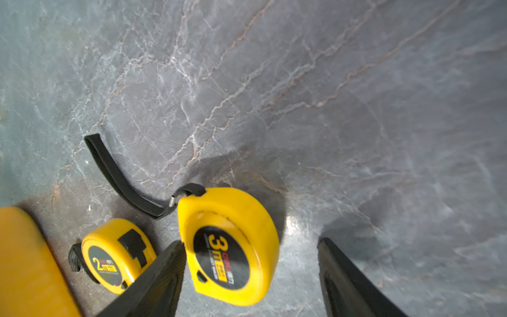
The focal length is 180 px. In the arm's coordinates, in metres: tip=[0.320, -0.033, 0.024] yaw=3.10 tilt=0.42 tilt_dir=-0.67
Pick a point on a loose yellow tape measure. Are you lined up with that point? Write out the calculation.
Loose yellow tape measure: pixel (228, 247)
Where the gripper would land: (250, 254)
Error right in the image ≈ -0.009 m
Error up in the image ≈ 0.009 m
Image right, in the arm's axes = (cos(yaw), sin(yaw)) = (cos(3.10), sin(3.10)) = (-0.999, 0.042)
Image up, in the arm's axes = (-sin(yaw), cos(yaw)) = (-0.042, -0.999)
Move = error right * image right + error up * image up = -0.009 * (-0.999, 0.042) + 0.009 * (-0.042, -0.999) = (0.009, -0.009) m
Target = tip + move = (0.320, -0.033) + (0.009, -0.009) = (0.329, -0.042) m
Length of the move = sqrt(0.009^2 + (-0.009)^2) = 0.013 m
Lined up (within 0.02 m)? 0.013 < 0.02, so yes
